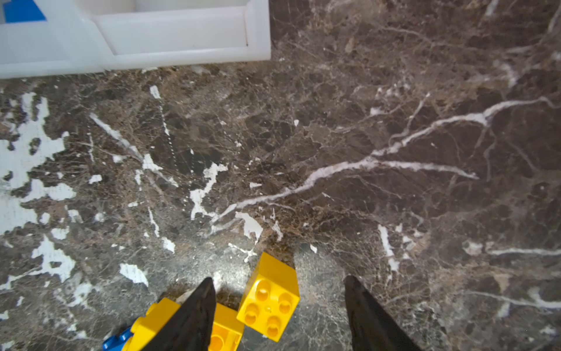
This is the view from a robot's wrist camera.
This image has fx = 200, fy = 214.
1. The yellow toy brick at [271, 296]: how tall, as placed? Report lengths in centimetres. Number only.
4.1
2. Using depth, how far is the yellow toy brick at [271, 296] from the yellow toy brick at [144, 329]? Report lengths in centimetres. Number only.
9.3
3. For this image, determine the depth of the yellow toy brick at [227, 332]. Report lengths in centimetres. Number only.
14.8
